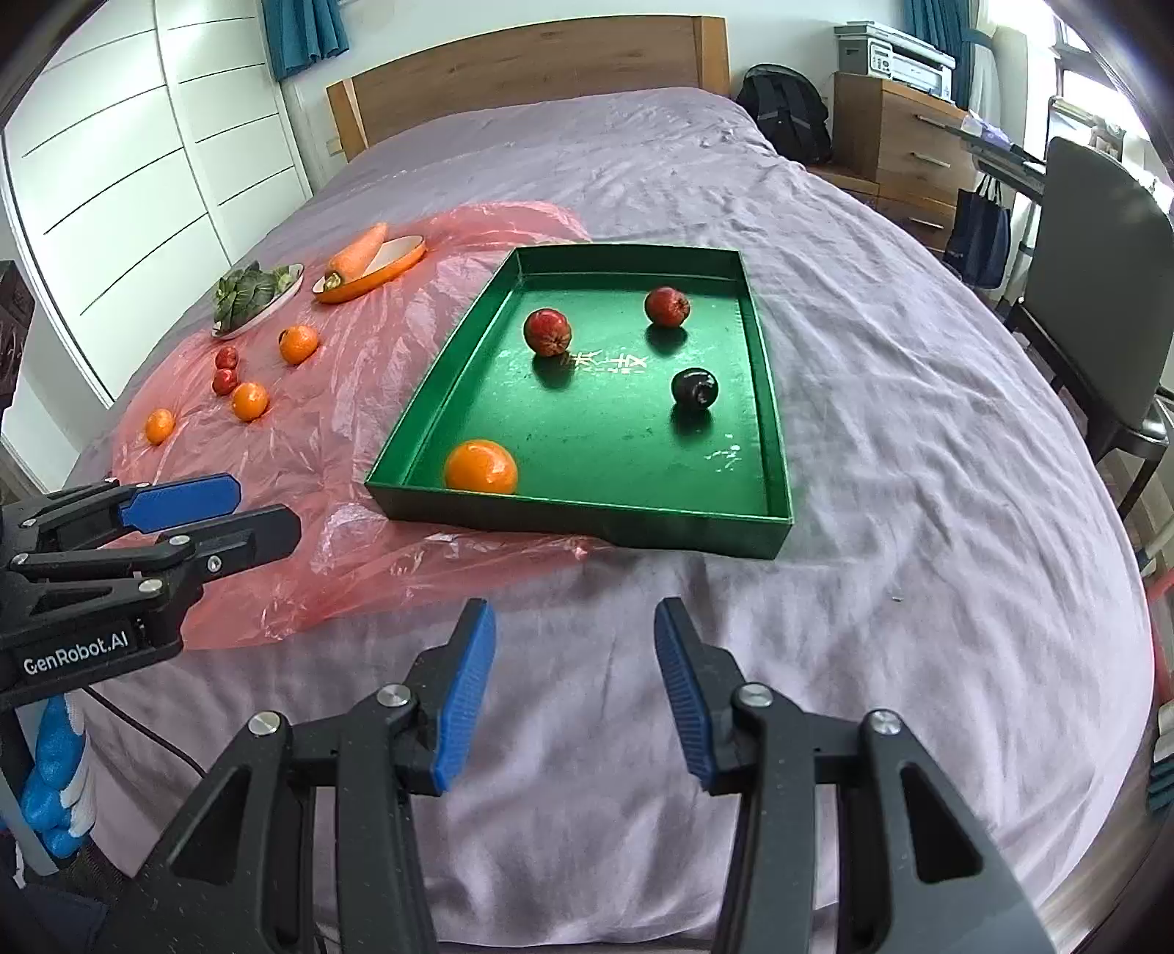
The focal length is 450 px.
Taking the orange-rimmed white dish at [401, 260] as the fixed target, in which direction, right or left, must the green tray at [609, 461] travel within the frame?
left
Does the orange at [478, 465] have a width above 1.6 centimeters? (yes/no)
yes
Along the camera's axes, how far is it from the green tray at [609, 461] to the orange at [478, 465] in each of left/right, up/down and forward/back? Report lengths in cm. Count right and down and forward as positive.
(-6.9, 0.4, -2.9)
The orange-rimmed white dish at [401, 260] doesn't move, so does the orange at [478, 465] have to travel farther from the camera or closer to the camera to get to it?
farther
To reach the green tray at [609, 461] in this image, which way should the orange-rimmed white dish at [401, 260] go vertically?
down
